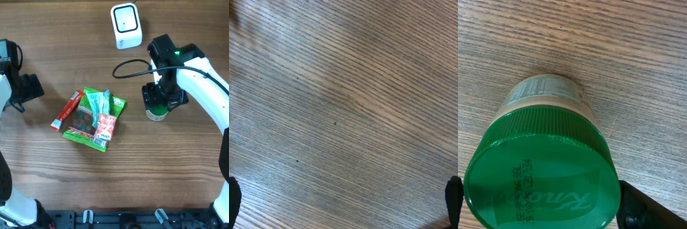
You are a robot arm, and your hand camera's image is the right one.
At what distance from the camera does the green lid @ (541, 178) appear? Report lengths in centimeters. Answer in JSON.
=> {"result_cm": 7.9}
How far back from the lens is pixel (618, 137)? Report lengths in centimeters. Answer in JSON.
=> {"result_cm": 17.4}
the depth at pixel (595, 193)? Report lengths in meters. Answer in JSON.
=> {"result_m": 0.084}
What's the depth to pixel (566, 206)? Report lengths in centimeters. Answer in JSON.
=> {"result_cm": 8.6}
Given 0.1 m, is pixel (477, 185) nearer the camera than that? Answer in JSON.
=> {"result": true}
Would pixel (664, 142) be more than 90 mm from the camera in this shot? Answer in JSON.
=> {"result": true}
